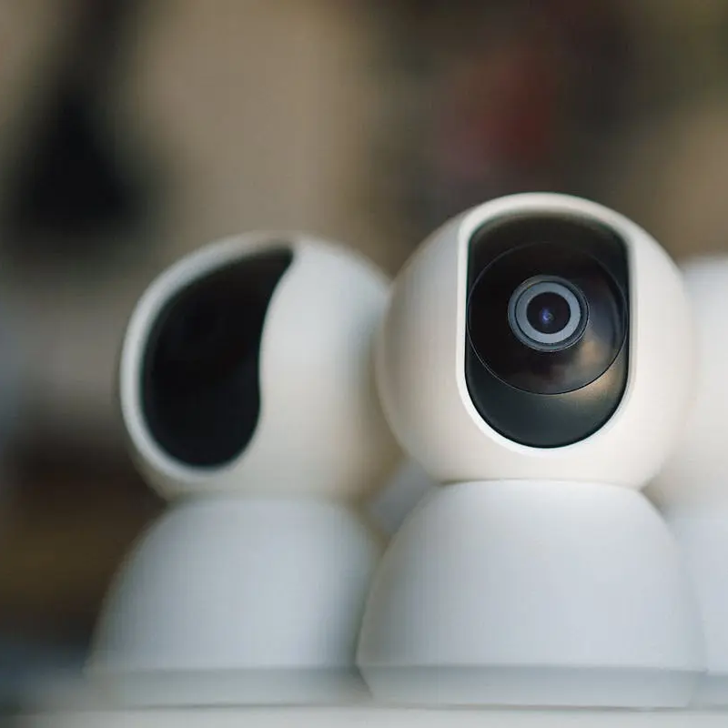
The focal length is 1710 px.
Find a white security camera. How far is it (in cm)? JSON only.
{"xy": [537, 464], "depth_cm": 38.7}
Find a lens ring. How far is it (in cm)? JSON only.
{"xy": [532, 331], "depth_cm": 38.4}
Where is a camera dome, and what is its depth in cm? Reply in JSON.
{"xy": [538, 346], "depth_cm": 38.3}
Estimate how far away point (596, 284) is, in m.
0.39
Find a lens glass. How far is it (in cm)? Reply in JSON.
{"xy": [546, 318], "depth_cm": 38.5}
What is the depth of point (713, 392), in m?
0.43
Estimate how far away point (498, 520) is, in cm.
38.5
